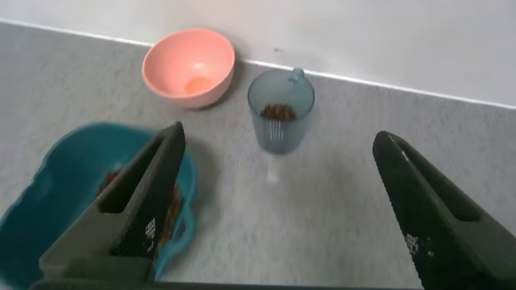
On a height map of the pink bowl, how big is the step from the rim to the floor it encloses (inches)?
3
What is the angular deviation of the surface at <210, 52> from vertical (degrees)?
30
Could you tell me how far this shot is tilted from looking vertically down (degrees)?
28
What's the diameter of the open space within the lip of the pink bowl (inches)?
5
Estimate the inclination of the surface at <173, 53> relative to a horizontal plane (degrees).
63
